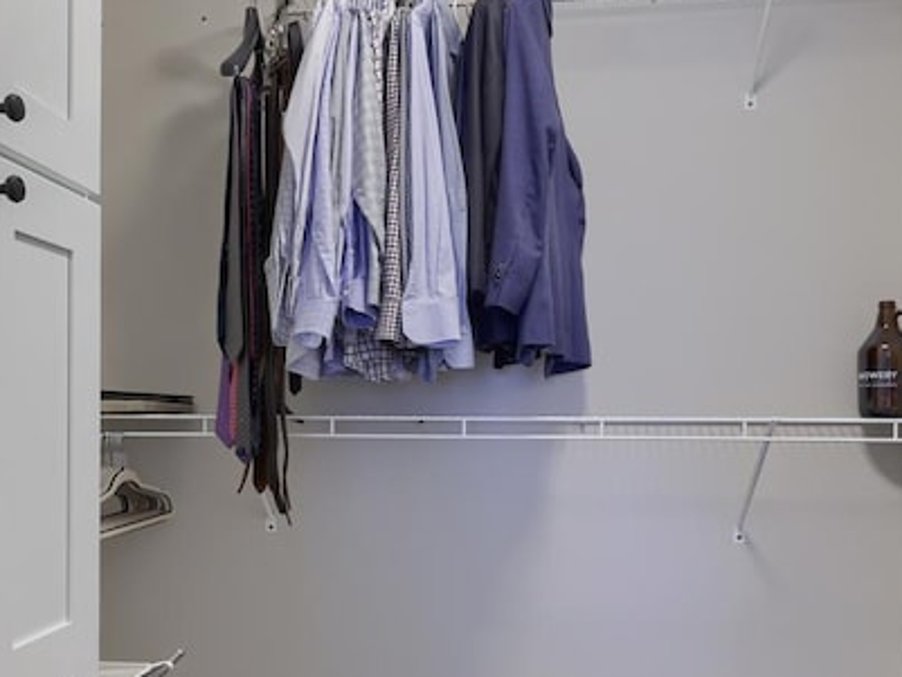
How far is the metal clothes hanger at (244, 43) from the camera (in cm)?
194.6
